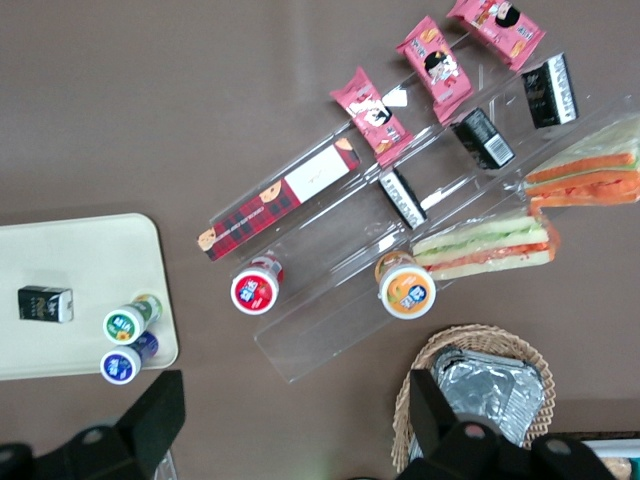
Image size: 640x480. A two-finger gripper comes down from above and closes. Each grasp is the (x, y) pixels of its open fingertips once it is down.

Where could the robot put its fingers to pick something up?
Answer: [[233, 267], [284, 301]]

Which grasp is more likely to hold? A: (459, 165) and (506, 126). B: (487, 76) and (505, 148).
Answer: A

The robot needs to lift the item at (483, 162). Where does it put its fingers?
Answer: [[473, 104], [491, 174]]

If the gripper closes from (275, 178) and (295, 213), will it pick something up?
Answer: Yes

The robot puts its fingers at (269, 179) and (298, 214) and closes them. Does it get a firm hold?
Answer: Yes

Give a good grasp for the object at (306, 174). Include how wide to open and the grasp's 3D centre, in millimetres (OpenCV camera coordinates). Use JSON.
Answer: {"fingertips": [[266, 181], [292, 218]], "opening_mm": 61, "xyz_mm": [-60, -55, 523]}

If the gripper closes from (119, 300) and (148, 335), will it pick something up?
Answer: Yes

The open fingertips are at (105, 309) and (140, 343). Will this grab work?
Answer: No

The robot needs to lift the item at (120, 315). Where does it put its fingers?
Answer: [[117, 300], [147, 338]]

